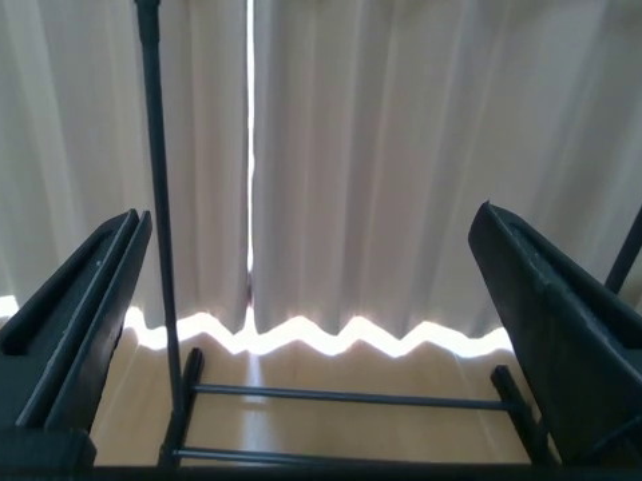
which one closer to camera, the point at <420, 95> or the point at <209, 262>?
point at <420, 95>
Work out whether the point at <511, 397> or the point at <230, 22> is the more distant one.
point at <511, 397>
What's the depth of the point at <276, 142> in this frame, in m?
0.916
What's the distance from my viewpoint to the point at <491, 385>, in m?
1.149
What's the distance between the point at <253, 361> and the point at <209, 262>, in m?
0.282
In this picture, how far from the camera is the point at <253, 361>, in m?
1.115
